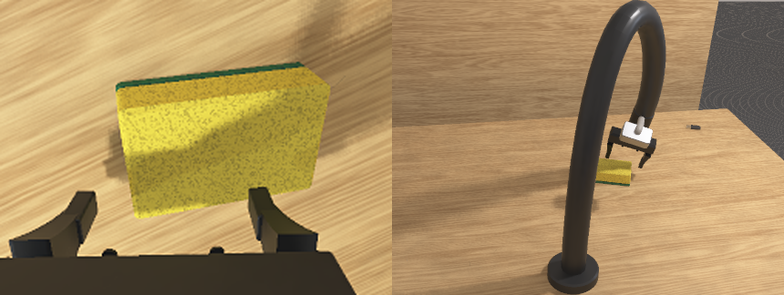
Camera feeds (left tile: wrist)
Relative to the camera, the sponge seen at [219, 134] sits at a depth of 16.2cm.
Relative to the camera, the spot at [250, 127] sits at a depth of 16.4cm.
Relative to the camera, the spot at [149, 186] sits at a depth of 16.9cm.
Relative to the camera, the spot at [252, 138] sits at a depth of 16.7cm.
